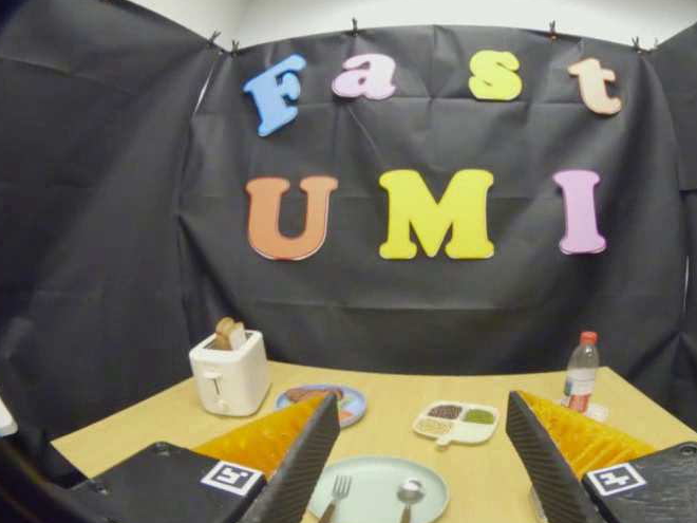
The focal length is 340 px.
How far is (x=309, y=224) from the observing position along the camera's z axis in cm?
111.7

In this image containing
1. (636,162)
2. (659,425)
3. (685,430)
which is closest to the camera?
(685,430)

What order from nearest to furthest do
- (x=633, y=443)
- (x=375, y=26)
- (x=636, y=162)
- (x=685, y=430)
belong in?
(x=633, y=443) → (x=685, y=430) → (x=636, y=162) → (x=375, y=26)

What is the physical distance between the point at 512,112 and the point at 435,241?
58.8 centimetres

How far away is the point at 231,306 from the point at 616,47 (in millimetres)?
1957

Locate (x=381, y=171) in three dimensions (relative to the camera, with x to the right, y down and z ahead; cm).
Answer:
(9.9, -33.2, 106.5)

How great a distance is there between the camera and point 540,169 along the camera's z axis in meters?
0.940

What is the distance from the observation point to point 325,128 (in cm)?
110.1

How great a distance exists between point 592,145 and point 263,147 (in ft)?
3.838

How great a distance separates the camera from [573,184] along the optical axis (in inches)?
35.25

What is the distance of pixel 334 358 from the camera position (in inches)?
43.17

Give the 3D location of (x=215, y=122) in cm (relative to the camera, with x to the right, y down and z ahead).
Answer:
(-54.7, -58.7, 113.7)

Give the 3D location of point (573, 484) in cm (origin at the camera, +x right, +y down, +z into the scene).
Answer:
(5.5, 7.5, 5.8)

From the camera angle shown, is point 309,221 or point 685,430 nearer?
point 685,430

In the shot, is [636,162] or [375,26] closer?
[636,162]

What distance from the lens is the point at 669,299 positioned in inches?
28.86

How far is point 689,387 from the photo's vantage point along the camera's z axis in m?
0.592

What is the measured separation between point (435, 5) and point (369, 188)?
103.7cm

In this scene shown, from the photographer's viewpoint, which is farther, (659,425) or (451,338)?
(451,338)

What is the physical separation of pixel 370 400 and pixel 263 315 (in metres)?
0.529

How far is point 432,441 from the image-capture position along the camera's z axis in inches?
21.76

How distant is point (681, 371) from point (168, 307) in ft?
5.871

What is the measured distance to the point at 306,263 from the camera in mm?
1120
